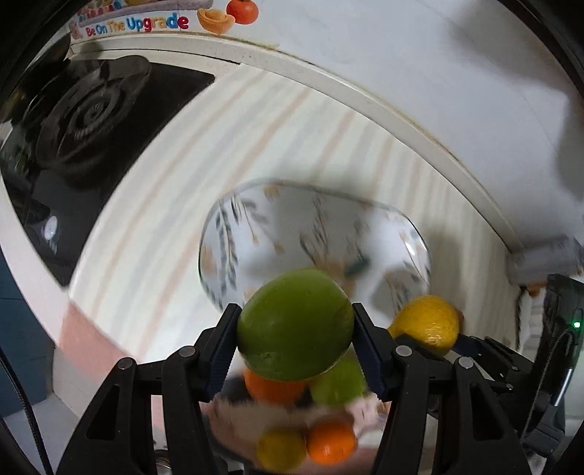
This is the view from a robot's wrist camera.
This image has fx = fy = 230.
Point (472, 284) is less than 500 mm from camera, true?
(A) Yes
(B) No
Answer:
A
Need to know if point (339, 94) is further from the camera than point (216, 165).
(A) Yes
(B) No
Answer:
A
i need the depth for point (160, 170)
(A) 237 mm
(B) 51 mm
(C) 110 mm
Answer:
A
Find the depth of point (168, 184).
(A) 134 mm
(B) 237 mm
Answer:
B
